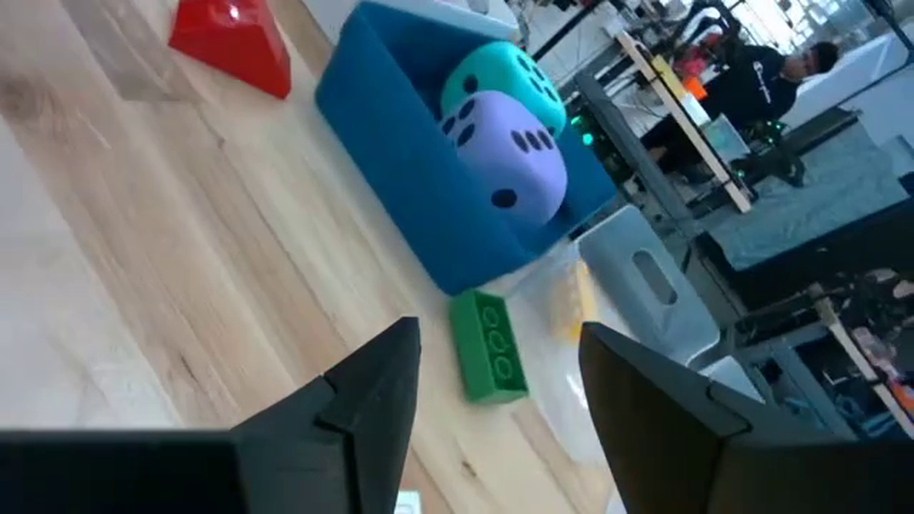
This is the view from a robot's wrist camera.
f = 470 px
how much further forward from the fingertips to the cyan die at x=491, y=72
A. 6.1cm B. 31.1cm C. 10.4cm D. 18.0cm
B
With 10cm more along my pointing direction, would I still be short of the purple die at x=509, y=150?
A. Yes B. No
A
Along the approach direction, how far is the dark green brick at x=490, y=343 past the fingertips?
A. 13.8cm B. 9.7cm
A
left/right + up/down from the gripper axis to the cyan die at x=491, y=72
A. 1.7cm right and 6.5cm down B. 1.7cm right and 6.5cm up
B
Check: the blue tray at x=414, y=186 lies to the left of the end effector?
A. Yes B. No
A
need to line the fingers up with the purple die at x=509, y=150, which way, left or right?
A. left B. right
B
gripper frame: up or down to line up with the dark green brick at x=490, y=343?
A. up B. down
B
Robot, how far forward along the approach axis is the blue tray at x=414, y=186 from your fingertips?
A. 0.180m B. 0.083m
A
